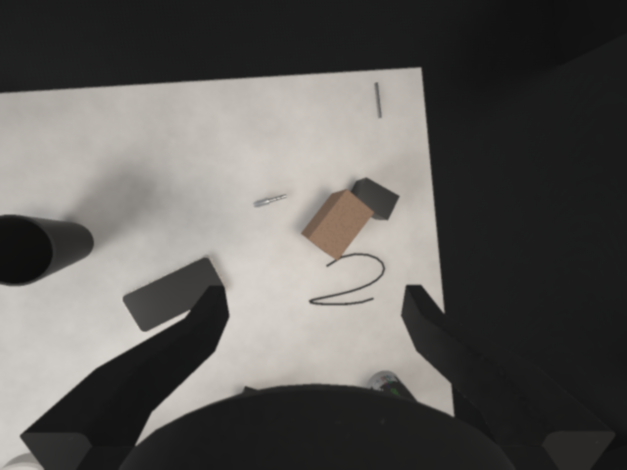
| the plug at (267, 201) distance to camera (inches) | 16.7 |
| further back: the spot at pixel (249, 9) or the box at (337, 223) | spot at pixel (249, 9) |
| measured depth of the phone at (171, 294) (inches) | 16.3 |
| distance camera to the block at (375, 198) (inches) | 16.4 |
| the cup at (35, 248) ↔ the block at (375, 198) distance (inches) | 18.8 |
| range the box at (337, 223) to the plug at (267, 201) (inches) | 4.8 |
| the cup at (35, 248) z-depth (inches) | 14.3 |
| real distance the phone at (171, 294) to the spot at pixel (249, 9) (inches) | 45.3 |
